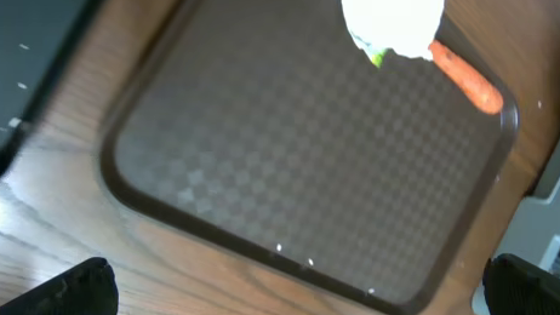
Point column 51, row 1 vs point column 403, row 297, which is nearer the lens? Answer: point column 51, row 1
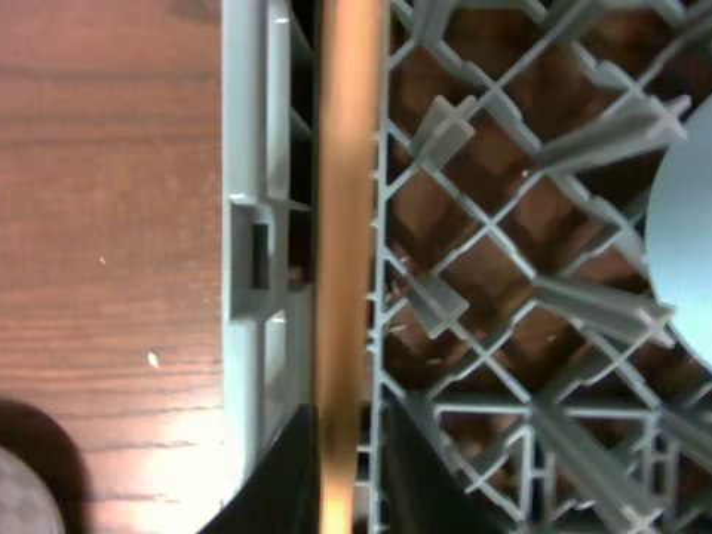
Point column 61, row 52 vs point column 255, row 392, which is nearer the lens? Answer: point column 255, row 392
